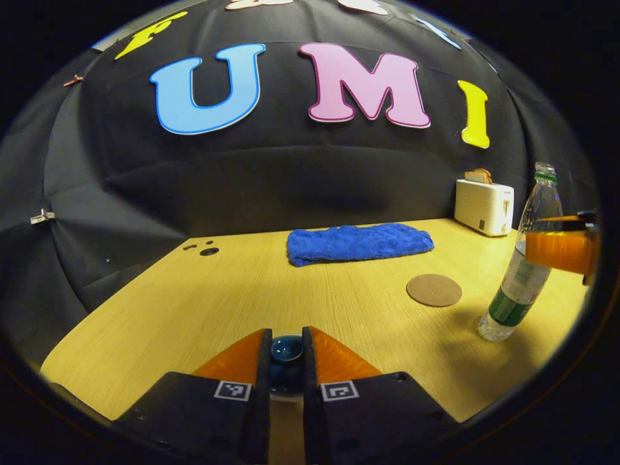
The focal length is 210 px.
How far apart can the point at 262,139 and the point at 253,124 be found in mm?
49

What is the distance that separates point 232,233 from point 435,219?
667 mm

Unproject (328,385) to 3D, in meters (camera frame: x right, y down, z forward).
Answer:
(0.011, 0.076, 0.067)

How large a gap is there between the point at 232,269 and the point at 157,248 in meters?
0.384

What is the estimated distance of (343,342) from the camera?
0.202 m

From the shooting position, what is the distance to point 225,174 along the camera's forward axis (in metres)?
0.484

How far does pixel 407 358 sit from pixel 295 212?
48.3 cm

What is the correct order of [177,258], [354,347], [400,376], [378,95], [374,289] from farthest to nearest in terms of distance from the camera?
[177,258], [378,95], [374,289], [354,347], [400,376]

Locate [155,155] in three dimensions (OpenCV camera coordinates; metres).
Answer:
(-0.415, -0.248, 0.414)

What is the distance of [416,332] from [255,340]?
193 millimetres

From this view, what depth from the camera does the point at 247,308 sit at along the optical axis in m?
0.276

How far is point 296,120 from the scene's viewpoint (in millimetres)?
428

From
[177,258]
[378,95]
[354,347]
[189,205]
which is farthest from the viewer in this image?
[189,205]

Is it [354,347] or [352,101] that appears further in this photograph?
[352,101]

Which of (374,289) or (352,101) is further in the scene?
(352,101)

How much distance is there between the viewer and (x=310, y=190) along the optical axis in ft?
1.757

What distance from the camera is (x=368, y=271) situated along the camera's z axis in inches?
14.23

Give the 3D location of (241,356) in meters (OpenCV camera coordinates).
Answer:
(-0.036, 0.081, 0.093)

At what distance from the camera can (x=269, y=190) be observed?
0.526 metres

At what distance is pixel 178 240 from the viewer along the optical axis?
59.3 cm

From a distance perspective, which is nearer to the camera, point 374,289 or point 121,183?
point 374,289

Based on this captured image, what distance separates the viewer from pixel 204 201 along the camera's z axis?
1.707ft

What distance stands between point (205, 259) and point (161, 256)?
0.275 m
